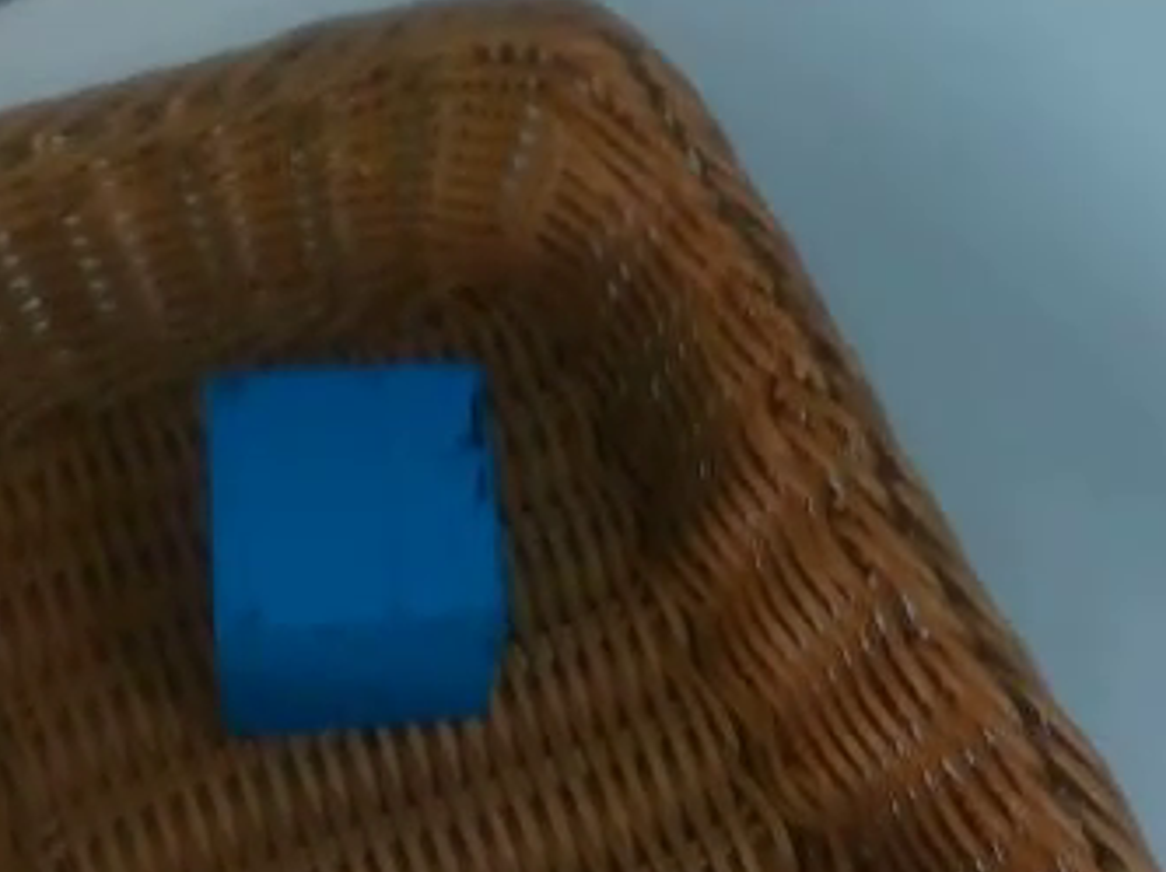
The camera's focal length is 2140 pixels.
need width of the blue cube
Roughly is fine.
approximately 0.05 metres
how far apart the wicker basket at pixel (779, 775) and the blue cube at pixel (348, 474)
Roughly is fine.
approximately 0.10 metres
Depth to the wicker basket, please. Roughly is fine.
approximately 0.40 metres
